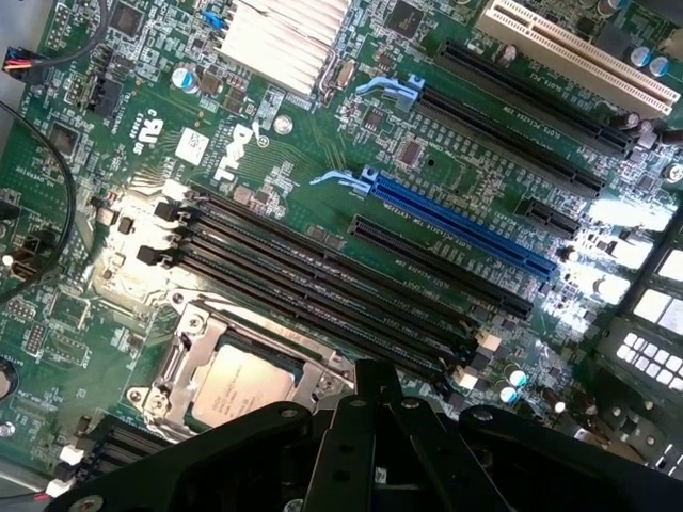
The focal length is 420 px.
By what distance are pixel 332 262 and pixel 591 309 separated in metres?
0.12

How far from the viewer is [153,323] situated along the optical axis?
0.20 metres

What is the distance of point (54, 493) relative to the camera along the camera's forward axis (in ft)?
0.64

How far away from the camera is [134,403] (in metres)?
0.20

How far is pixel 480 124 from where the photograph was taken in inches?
6.76

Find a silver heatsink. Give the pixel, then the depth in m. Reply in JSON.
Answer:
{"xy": [283, 36], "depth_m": 0.169}

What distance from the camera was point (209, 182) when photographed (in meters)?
0.19

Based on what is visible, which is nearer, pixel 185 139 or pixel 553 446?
pixel 553 446

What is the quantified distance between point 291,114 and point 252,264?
0.07 meters

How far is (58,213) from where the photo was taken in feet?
0.62

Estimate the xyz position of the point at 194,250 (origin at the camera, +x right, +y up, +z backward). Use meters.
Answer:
(-0.066, 0.005, -0.190)

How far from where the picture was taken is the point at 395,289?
0.626ft

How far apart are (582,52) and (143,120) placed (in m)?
0.18

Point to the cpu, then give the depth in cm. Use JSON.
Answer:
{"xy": [240, 389], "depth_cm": 19.6}

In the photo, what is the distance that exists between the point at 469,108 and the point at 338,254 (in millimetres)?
83

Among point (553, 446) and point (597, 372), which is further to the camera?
point (597, 372)

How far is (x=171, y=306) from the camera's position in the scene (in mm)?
197

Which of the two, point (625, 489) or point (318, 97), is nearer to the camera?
point (625, 489)

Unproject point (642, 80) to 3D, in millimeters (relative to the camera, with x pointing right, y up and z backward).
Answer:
(120, 72, -165)
